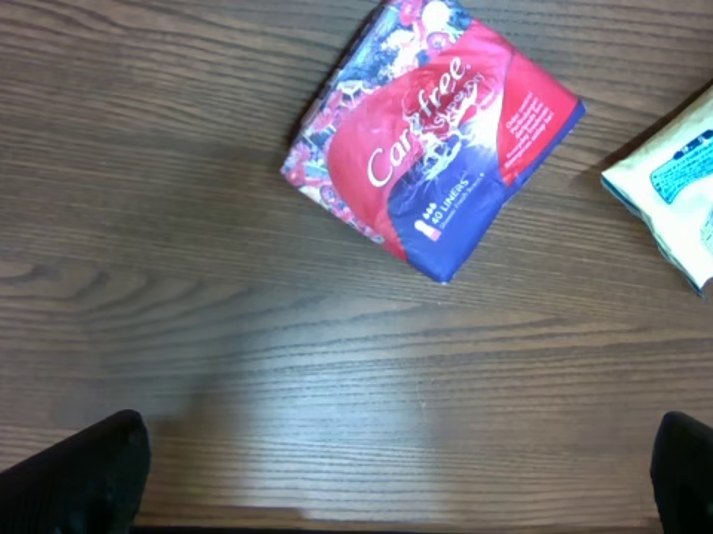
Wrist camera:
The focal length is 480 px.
Q: Which lies at the greater depth: point x=492, y=264 or point x=701, y=433?
A: point x=492, y=264
Q: Does the camera see point x=219, y=101 from a shorter distance than point x=2, y=491? Yes or no?
A: No.
Q: Estimate the camera's range to point x=312, y=149. Report lengths in mm. Leave out the unit.
A: 265
Q: How far is point x=492, y=264 to point x=164, y=109? Report lengths in mm. Leave out the unit.
A: 236
Q: Camera distance of point x=164, y=109? Report lengths in mm. Leave out the unit.
A: 299
Q: Camera-to-point x=181, y=153 range? Report lengths in mm. Leave out the unit.
A: 307
Q: Using depth, how far is point x=312, y=149 from point x=701, y=433? Report lengths in mm. Leave out the unit.
A: 226
